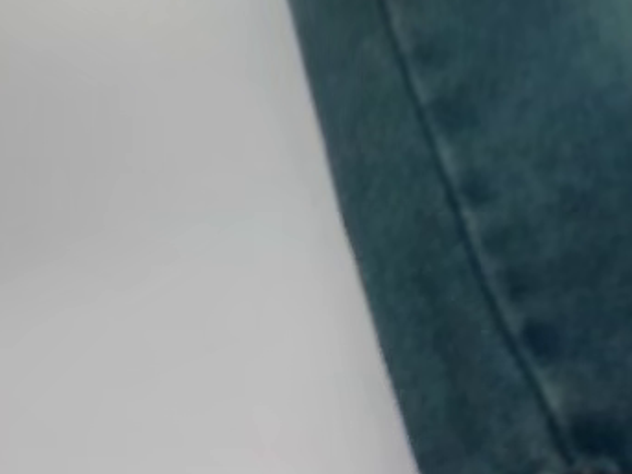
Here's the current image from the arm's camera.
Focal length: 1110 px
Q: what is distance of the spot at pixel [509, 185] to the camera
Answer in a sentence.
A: The photo places the spot at pixel [509, 185] at a depth of 10 inches.
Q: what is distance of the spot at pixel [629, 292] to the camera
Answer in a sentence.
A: The photo places the spot at pixel [629, 292] at a depth of 9 inches.
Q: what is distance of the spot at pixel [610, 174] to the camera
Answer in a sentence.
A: The photo places the spot at pixel [610, 174] at a depth of 9 inches.
